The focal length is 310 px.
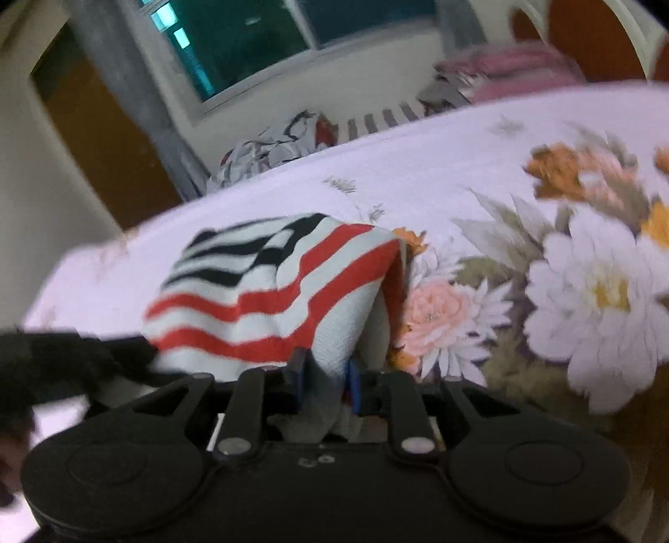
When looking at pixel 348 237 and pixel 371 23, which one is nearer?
pixel 348 237

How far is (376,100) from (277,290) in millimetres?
1758

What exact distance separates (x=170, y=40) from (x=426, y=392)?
89.77 inches

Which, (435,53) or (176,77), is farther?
(176,77)

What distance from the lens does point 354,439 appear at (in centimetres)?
13.6

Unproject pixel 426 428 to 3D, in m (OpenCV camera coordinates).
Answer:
(0.022, 0.032, 0.063)

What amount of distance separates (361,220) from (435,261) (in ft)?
0.320

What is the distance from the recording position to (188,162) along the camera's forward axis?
70.63 inches

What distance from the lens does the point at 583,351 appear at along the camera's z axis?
12.6 cm

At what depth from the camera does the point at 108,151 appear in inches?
70.75

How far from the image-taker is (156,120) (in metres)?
1.559

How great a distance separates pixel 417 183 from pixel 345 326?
217 mm

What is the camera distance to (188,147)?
1792mm

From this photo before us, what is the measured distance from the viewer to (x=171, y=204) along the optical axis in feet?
6.814

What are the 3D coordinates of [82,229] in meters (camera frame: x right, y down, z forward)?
(-2.144, -0.475, 2.043)

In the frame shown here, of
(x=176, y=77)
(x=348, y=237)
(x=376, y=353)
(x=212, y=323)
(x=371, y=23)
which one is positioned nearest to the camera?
(x=376, y=353)

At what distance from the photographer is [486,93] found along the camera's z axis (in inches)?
26.22

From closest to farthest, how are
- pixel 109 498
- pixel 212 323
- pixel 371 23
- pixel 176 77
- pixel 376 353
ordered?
pixel 109 498 → pixel 376 353 → pixel 212 323 → pixel 371 23 → pixel 176 77

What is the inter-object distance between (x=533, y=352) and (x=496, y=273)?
0.065m

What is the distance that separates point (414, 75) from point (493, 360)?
1.821m

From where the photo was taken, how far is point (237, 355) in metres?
0.171

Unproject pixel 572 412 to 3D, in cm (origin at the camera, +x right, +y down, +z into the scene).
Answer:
(12.1, 6.3, 11.0)

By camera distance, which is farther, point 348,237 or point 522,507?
point 348,237
